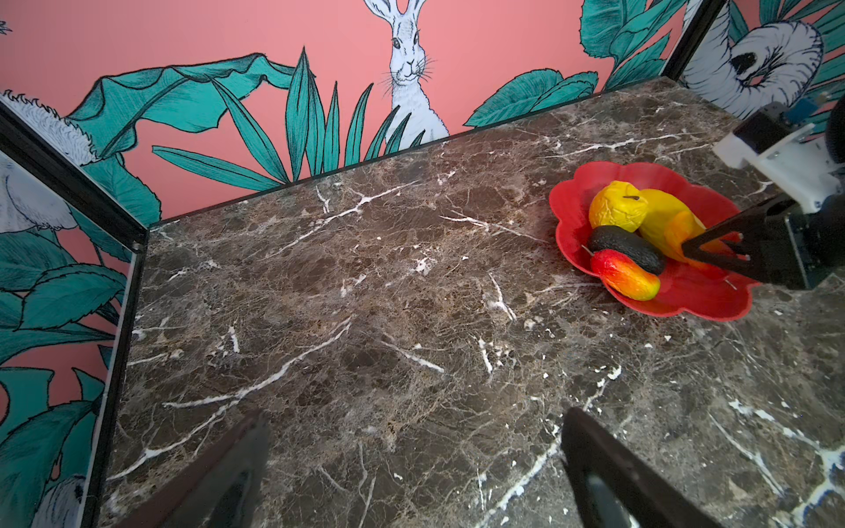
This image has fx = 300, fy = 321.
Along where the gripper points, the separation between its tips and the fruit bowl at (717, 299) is 221 millimetres.
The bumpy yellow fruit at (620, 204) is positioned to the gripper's right.
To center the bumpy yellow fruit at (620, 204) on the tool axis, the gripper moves 278 millimetres right and 32 millimetres down.
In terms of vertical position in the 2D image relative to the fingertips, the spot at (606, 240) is further up.
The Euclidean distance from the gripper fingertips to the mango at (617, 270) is 356 millimetres.
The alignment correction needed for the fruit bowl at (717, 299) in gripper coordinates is 354 millimetres right and 109 millimetres down.
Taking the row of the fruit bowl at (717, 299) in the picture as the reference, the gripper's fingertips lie below it.
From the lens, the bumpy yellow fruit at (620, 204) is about 395 millimetres away.
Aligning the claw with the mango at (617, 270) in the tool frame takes 244 millimetres right and 85 millimetres down.
